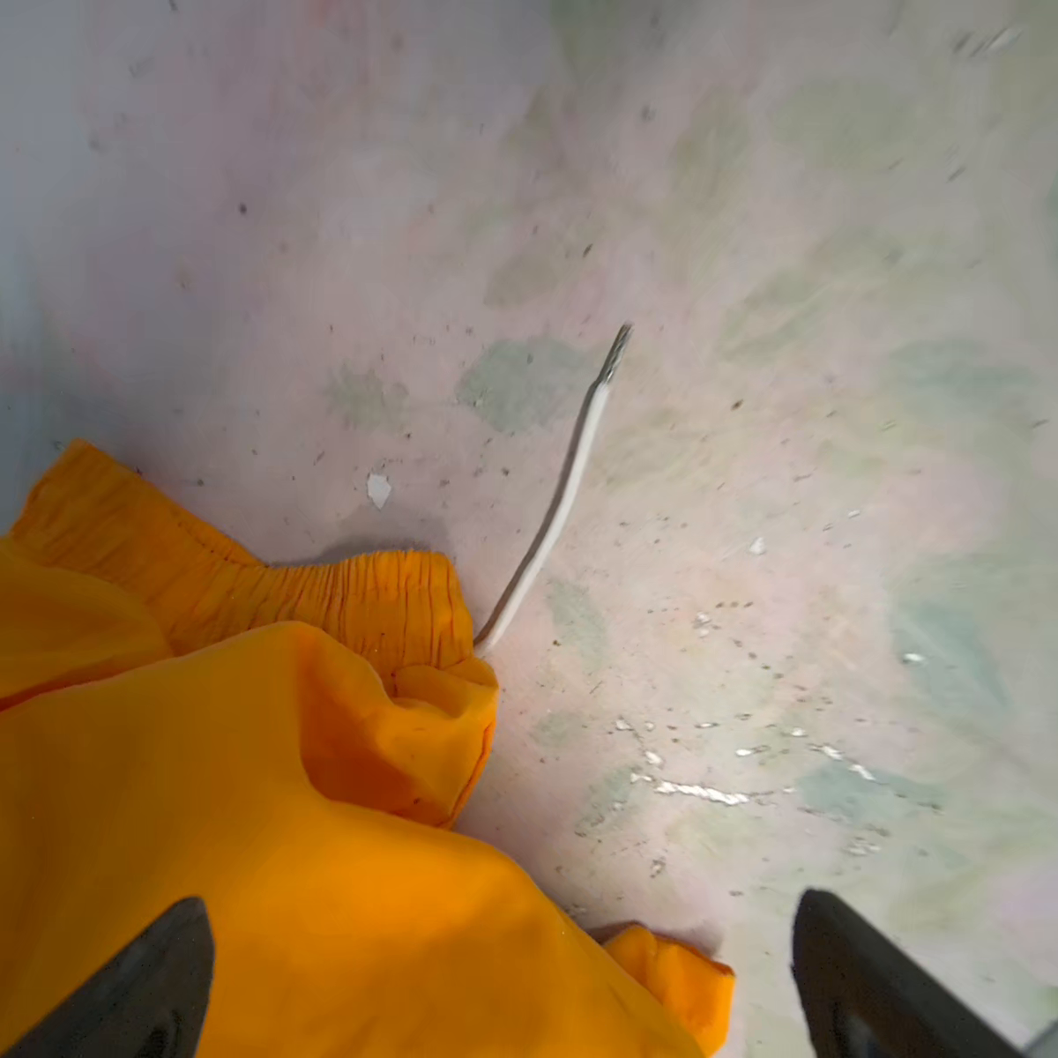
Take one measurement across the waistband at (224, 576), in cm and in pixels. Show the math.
Actual size ~ 17.2 cm
Edge pixels: (21, 512), (472, 654)
Apparent size = sqrt((472 - 21)**2 + (654 - 512)**2) = 473 px
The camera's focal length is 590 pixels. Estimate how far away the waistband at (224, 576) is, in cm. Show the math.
Distance from the camera = focal length * actual size / apparent size = 590 * 17.2 / 473 = 21.5 cm
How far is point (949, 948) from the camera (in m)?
0.218
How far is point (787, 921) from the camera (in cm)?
22.5
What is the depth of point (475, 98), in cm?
20.1
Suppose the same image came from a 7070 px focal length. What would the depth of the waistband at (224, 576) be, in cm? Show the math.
Distance from the camera = focal length * actual size / apparent size = 7070 * 17.2 / 473 = 257.1 cm
